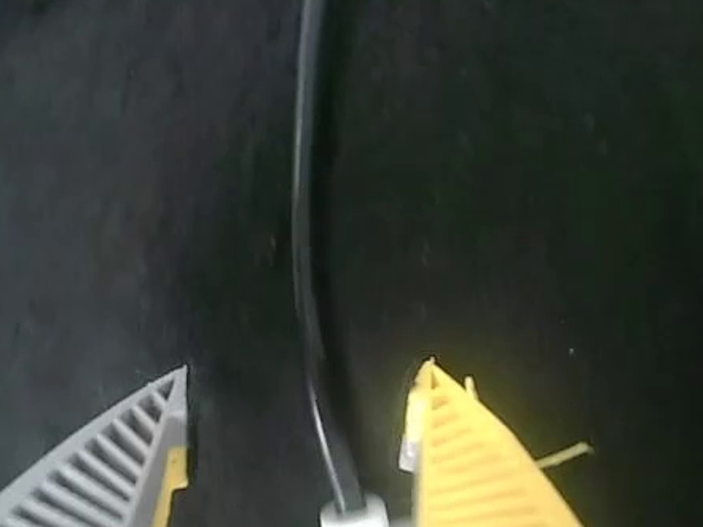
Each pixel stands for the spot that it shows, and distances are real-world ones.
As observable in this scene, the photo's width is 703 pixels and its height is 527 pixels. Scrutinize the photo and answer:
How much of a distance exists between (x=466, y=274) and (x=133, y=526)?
68mm

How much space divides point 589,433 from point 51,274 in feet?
0.325

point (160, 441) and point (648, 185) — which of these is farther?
point (648, 185)

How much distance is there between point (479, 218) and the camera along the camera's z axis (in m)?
0.125

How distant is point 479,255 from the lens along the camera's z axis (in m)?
0.127

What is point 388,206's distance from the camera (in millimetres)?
123

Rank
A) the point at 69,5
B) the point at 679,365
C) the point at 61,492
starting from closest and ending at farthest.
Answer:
the point at 61,492 < the point at 69,5 < the point at 679,365

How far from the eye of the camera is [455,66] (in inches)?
4.74

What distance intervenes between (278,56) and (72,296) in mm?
53

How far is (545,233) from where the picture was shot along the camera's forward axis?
12.7 cm

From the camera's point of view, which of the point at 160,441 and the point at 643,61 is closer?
the point at 160,441

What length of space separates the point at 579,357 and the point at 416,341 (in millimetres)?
29

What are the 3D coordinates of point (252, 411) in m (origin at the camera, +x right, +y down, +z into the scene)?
(-0.018, 0.026, 0.127)

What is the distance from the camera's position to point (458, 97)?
0.398ft

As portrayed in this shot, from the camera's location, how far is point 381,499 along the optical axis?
0.134 metres

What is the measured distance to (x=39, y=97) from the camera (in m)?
0.113

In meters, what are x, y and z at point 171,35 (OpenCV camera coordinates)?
(-0.029, -0.036, 0.114)

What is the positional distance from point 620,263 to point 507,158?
0.027 meters

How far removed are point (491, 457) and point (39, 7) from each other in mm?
97

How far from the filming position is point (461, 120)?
0.122m

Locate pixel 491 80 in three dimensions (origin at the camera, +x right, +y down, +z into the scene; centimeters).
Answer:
(2.2, -2.9, 12.1)

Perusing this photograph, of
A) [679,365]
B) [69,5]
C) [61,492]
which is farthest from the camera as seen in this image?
[679,365]
